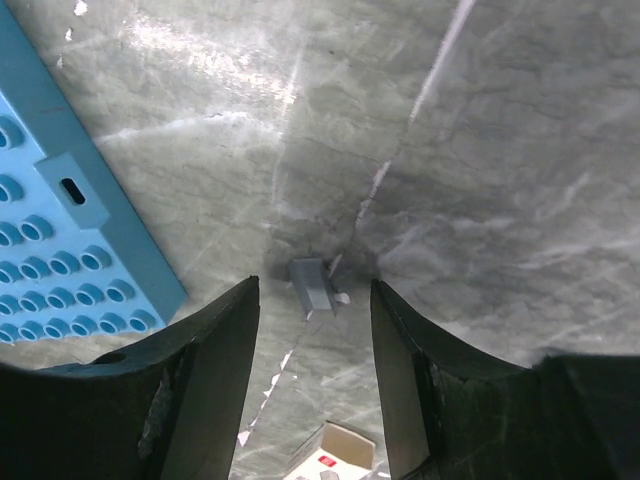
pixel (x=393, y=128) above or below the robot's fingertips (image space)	above
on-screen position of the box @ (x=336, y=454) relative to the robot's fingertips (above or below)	below
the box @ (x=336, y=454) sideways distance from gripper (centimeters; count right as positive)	1.0
